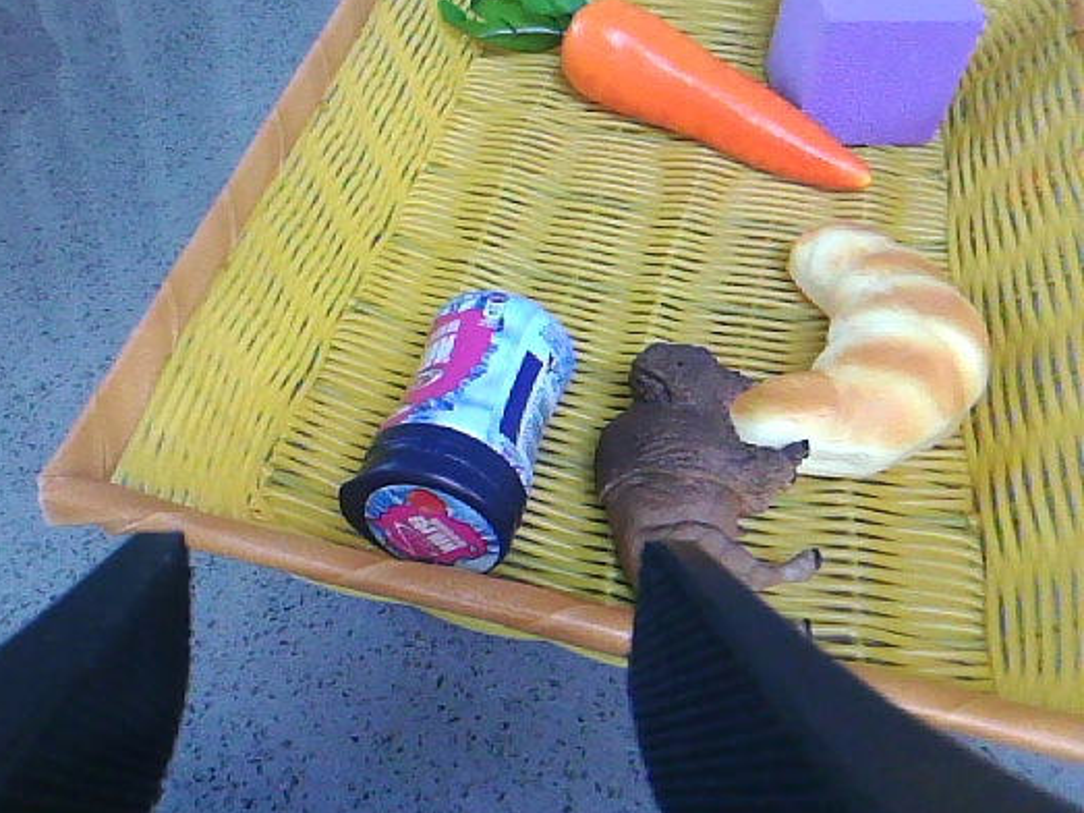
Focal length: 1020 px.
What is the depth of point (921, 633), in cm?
29.2
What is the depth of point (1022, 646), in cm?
28.0
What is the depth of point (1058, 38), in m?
0.414
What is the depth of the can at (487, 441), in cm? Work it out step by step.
Actual size ≈ 4.1 cm
Endpoints: (406, 396), (533, 467)
Size in pixels = √((533 − 406)² + (467 − 396)²) = 145 px
Distance from the camera = focal length × actual size ÷ size in pixels = 1020 × 4.1 ÷ 145 = 28.8 cm
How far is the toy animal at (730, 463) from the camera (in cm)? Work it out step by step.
Actual size ≈ 6.2 cm
Endpoints: (597, 485), (804, 451)
Size in pixels = √((804 − 597)² + (485 − 451)²) = 210 px
Distance from the camera = focal length × actual size ÷ size in pixels = 1020 × 6.2 ÷ 210 = 30.1 cm
